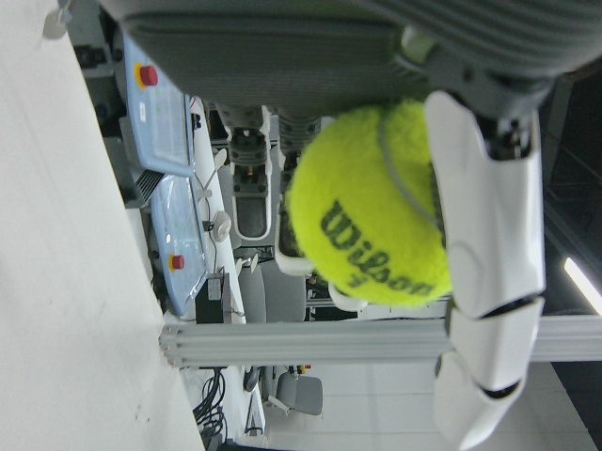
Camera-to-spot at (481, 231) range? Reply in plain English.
The scene depth at the spot at (481, 231) is 8 centimetres.

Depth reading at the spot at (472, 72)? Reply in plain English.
The z-distance from the camera to the spot at (472, 72) is 7 centimetres.

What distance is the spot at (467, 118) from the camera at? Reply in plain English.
Seen from the camera, the spot at (467, 118) lies at a depth of 7 centimetres.

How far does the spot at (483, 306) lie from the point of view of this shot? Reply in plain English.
The distance between the lens and the spot at (483, 306) is 8 centimetres.

